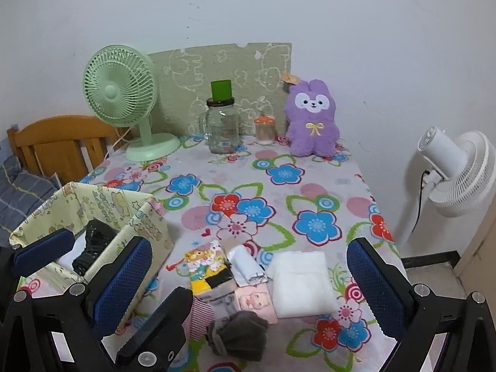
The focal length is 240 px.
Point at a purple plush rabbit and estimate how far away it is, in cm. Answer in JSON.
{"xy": [312, 120], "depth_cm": 56.3}
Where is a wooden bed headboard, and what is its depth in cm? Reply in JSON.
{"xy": [59, 139], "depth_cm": 79.0}
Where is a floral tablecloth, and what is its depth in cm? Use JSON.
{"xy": [270, 193], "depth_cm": 45.2}
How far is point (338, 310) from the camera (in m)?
0.230
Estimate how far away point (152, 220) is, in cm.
27.7
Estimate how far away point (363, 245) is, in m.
0.097
